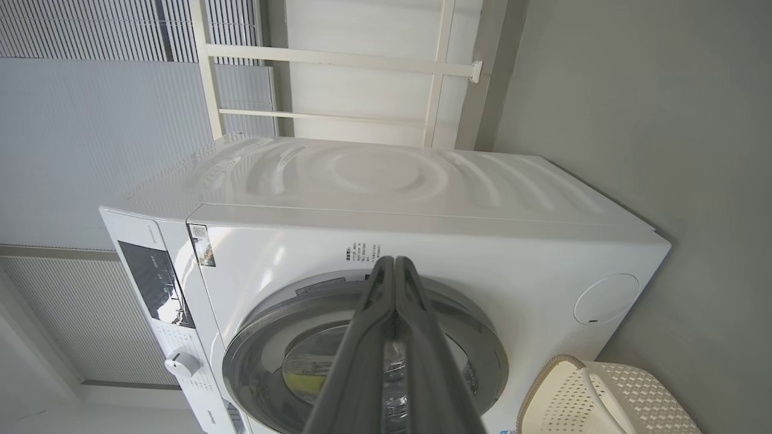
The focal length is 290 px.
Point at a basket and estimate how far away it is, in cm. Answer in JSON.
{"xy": [575, 411], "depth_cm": 53.2}
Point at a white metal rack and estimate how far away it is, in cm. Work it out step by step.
Position in the image: (438, 68)
Endpoints: (201, 73), (479, 73)
Size in pixels = 479 - 201 = 278 px
True size ≈ 87.6 cm
Depth = focal length * true size / size in pixels = 290 * 87.6 / 278 = 91.4 cm
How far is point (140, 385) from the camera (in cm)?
176.5
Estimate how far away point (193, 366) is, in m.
0.492
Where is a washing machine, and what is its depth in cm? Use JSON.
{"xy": [253, 234], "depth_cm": 36.5}
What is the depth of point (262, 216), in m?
0.381
